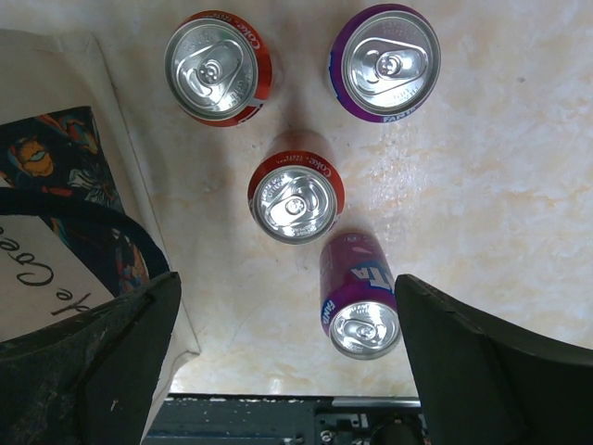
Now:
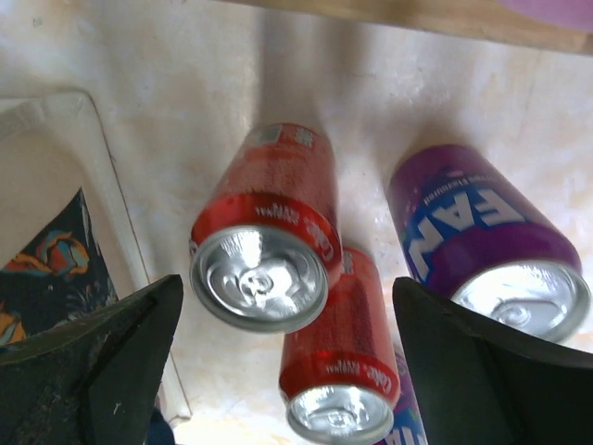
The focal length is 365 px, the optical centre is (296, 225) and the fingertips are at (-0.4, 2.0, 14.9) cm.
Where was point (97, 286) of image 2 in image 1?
[104, 169]
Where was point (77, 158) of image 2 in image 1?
[87, 87]
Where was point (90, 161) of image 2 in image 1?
[97, 90]
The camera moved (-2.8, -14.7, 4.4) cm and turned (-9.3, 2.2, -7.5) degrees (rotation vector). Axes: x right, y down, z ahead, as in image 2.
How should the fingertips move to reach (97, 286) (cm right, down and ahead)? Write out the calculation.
In image 1: (104, 169)
Lens distortion: small
Without the rotation = (104, 169) rotated by (9.3, -2.2, 7.5) degrees = (90, 77)
Disparity in y = 77 − 286 = -209 px
Pixels from centre = 77 − 225 = -148 px
Depth = (focal length × move down − pixels from centre × move ahead) / disparity = (365 × (-14.7) − (-148) × 4.4) / (-209) = (-5365.5 − (-651.2)) / (-209) = -4714.3 / (-209) = 22.6 cm
Right of the camera ≈ -12.5 cm
Down from the camera ≈ 3.8 cm
Offset = (right, down, depth) − fingertips = (-12.5, 3.8, 22.6) − (-0.4, 2.0, 14.9) = (-12.1, 1.8, 7.7) cm
Is that point where the fingertips would close? no
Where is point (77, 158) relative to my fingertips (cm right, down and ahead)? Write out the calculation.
In image 1: (87, 87)
Lens distortion: small
Without the rotation = (87, 87) rotated by (9.3, -2.2, 7.5) degrees = (75, -21)
Disparity in y = -21 − 158 = -179 px
Pixels from centre = -21 − 225 = -246 px
Depth = (focal length × move down − pixels from centre × move ahead) / disparity = (365 × (-14.7) − (-246) × 4.4) / (-179) = (-5365.5 − (-1082.4)) / (-179) = -4283.1 / (-179) = 23.9 cm
Right of the camera ≈ -14.5 cm
Down from the camera ≈ -4.4 cm
Offset = (right, down, depth) − fingertips = (-14.5, -4.4, 23.9) − (-0.4, 2.0, 14.9) = (-14.1, -6.4, 9.0) cm
Is that point where the fingertips would close? no
